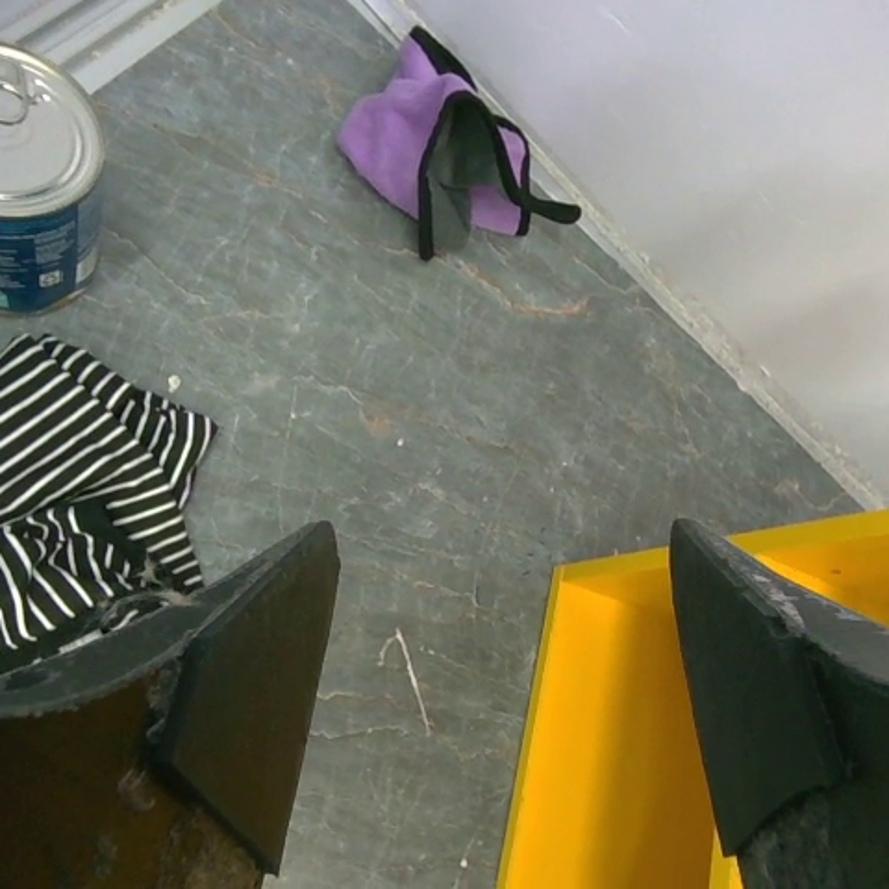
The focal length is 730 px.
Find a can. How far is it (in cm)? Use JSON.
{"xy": [4, 130], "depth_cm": 31.0}
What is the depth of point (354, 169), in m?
0.52
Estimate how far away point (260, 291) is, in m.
0.46
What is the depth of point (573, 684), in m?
0.49
